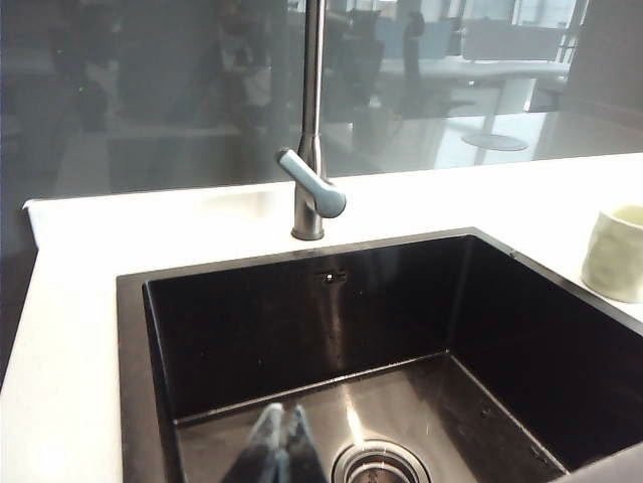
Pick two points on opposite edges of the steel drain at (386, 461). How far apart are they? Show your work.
Real size ~ 9.8 cm
Edge pixels: (337, 461), (419, 461)
Size in the image = 419 - 337 = 82 px
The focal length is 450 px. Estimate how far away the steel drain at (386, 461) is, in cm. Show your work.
Distance from the camera = focal length * real size / size in the image = 450 * 9.8 / 82 = 53.8 cm
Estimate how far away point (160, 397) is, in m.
0.380
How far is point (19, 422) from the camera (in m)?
0.315
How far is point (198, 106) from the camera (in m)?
0.599
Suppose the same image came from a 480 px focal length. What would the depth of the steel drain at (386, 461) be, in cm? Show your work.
Distance from the camera = focal length * real size / size in the image = 480 * 9.8 / 82 = 57.4 cm
